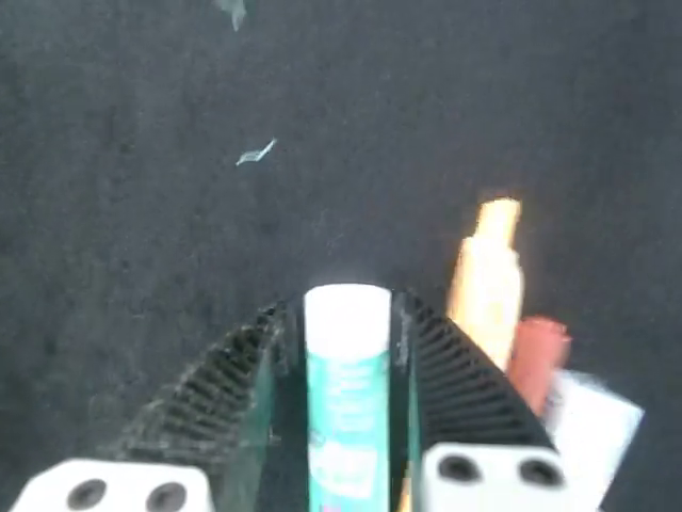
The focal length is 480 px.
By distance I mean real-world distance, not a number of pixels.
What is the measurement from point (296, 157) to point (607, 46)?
0.272ft

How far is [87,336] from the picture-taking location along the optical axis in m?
0.120

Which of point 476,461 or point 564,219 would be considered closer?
point 476,461

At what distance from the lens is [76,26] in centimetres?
11.0

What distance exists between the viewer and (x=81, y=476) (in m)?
0.075

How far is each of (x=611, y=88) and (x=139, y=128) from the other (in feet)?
0.385

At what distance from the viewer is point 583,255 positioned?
5.09 inches

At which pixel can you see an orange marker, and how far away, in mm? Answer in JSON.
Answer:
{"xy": [487, 278], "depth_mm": 122}

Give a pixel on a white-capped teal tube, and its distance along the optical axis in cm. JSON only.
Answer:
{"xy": [347, 372], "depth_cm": 11.5}

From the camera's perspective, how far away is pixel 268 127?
0.385 ft

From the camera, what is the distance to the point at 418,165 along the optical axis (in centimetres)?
12.2

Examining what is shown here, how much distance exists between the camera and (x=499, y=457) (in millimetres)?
78

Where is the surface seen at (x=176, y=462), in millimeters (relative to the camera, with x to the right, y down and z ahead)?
(-26, 35, 80)

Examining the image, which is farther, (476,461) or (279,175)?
(279,175)

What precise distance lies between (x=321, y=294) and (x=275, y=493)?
0.057 meters

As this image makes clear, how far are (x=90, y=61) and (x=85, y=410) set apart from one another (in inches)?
3.33

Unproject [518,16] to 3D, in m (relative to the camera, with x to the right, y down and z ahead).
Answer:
(0.045, -0.057, 0.119)

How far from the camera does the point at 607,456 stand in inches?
4.87

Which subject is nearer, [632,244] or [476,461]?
[476,461]
